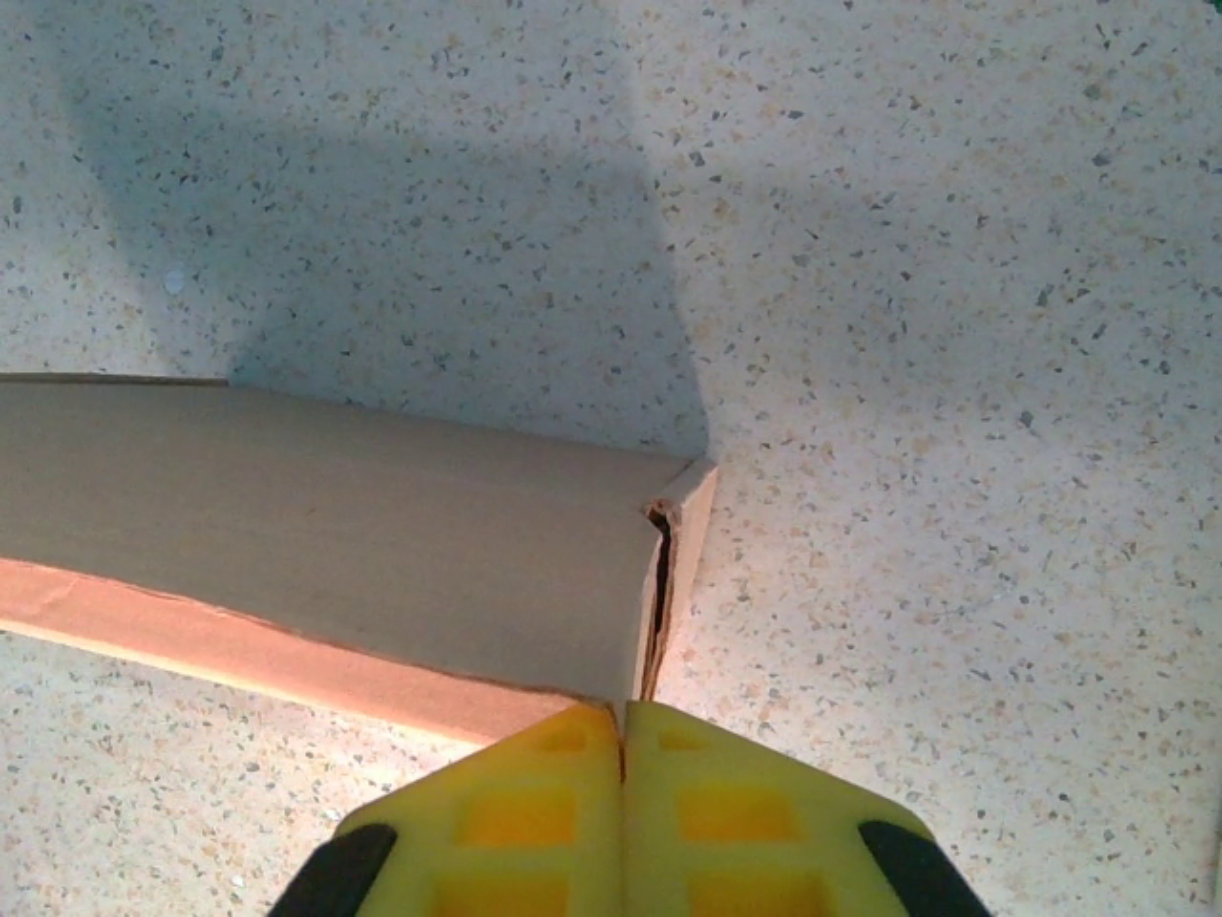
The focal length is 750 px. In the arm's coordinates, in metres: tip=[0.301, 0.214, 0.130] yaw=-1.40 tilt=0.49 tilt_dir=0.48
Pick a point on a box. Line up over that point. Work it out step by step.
Box: pixel (205, 533)
Where the gripper would land: (691, 592)
Gap right in the image: about -0.069 m
Gap up in the image: about 0.025 m
Image right, in the arm's axes = (cos(yaw), sin(yaw)) = (cos(-1.40), sin(-1.40)) = (0.170, -0.985)
Image up, in the arm's axes = (-sin(yaw), cos(yaw)) = (0.985, 0.170)
Move = gap right * image right + gap up * image up = -0.069 * (0.170, -0.985) + 0.025 * (0.985, 0.170) = (0.013, 0.072) m
Target = tip + move = (0.301, 0.214) + (0.013, 0.072) = (0.314, 0.286) m
Distance to move = sqrt(0.013^2 + 0.072^2) = 0.073 m
Lined up already (within 0.02 m)? 0.073 >= 0.02, so no
